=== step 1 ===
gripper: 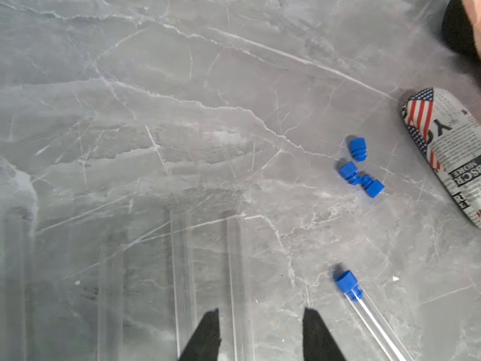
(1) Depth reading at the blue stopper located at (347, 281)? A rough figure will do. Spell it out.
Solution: Two hundred sixteen millimetres.
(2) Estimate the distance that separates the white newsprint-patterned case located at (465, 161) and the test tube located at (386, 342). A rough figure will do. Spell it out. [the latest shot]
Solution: One hundred seventy-seven millimetres.
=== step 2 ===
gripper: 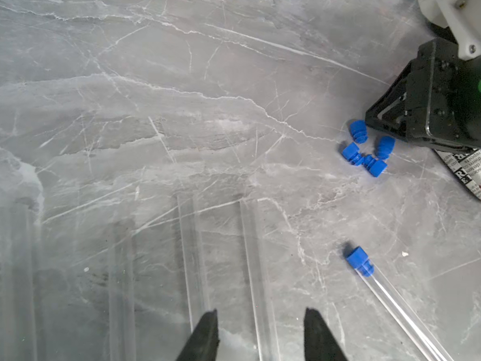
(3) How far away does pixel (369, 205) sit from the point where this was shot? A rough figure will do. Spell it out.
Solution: Two hundred forty-seven millimetres.
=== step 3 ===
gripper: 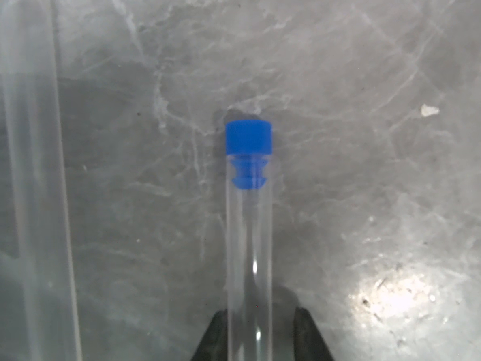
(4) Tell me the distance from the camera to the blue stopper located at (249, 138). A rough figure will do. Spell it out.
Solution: Eighty-six millimetres.
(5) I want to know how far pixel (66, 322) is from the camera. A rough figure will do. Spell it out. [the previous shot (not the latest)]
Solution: One hundred ninety-two millimetres.
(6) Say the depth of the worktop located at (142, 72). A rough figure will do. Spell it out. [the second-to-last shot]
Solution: Two hundred eighty-two millimetres.
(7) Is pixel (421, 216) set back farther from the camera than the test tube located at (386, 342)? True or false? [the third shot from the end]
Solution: True.
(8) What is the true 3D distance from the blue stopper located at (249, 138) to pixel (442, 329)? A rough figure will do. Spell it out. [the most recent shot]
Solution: Eighty-nine millimetres.
